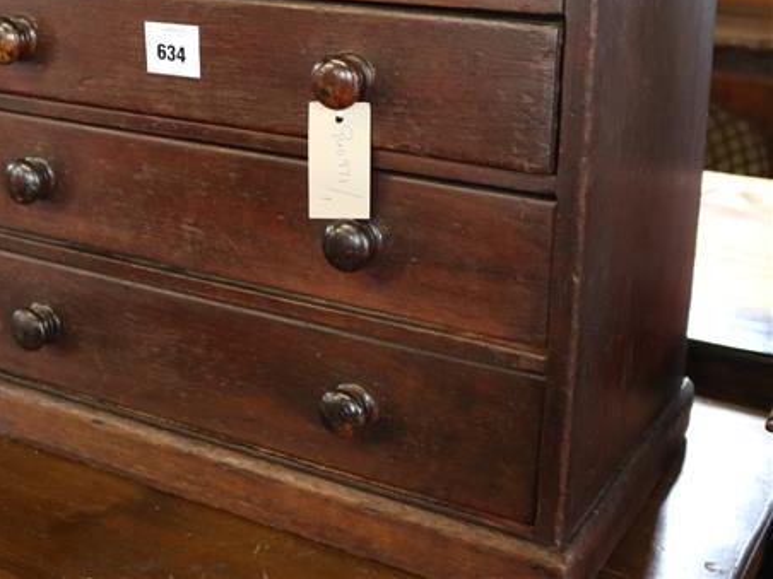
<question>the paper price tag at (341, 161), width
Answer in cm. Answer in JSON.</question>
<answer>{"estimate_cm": 3.9}</answer>
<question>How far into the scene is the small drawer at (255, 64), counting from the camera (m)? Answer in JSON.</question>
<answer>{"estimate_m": 1.326}</answer>
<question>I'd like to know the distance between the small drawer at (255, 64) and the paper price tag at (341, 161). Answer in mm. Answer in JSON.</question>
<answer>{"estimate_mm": 92}</answer>
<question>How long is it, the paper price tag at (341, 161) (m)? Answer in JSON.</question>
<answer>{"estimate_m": 0.071}</answer>
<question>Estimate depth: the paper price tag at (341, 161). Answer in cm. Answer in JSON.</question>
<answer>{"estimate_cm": 129.7}</answer>
